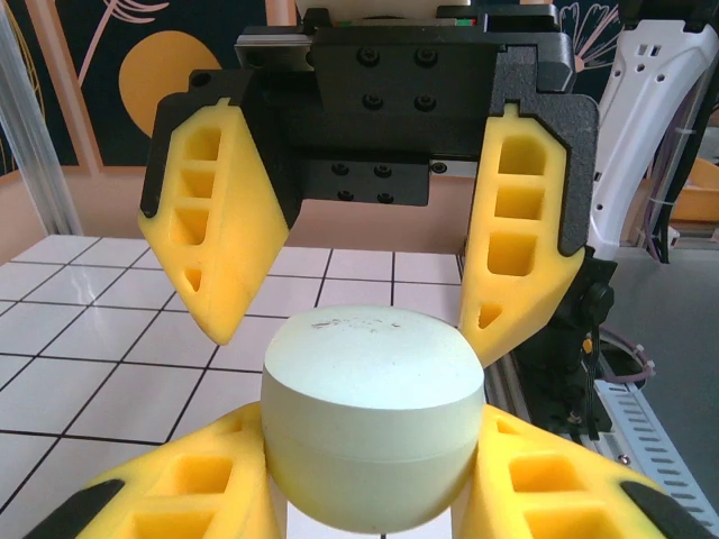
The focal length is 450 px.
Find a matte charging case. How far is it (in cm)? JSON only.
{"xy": [371, 416], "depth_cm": 6.2}
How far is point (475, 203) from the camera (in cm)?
10.6
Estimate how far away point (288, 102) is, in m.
0.148
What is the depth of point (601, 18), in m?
0.597
